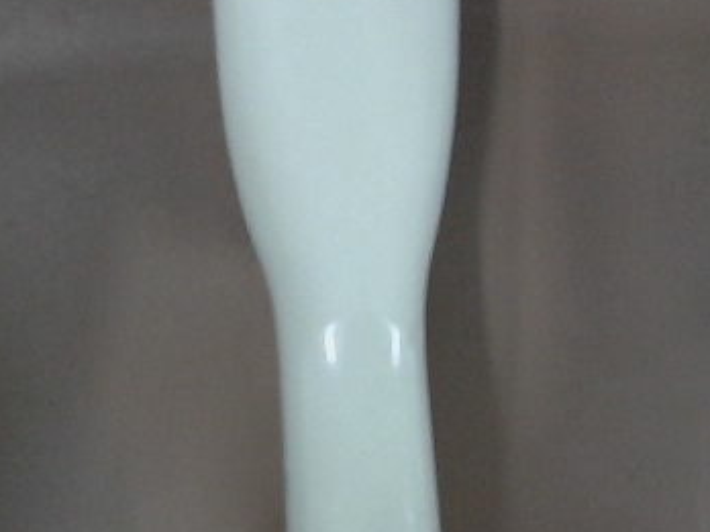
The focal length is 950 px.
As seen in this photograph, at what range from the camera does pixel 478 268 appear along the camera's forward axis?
21.0 centimetres

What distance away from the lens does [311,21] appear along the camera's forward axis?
152 mm

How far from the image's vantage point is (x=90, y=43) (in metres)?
0.198

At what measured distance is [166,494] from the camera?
8.06 inches

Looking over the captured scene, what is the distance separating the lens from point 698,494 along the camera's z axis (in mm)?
219

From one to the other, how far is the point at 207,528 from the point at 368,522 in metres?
0.072

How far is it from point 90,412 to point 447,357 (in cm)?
7.9

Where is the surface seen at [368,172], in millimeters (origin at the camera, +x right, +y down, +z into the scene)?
(2, -15, 152)

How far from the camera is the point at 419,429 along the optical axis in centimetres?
15.2

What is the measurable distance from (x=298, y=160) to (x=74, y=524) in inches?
4.10

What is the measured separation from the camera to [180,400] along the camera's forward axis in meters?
0.204

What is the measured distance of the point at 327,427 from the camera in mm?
149

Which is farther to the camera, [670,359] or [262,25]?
[670,359]

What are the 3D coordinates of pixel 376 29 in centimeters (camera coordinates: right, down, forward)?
(0.3, -3.7, 15.3)

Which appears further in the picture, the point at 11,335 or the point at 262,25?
the point at 11,335

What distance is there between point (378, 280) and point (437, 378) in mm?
64

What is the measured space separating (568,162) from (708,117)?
33mm

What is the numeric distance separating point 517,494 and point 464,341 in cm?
3.8

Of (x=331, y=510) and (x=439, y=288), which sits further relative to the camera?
(x=439, y=288)

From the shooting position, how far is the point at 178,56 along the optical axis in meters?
0.200

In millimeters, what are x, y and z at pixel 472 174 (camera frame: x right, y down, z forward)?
(25, -20, 209)
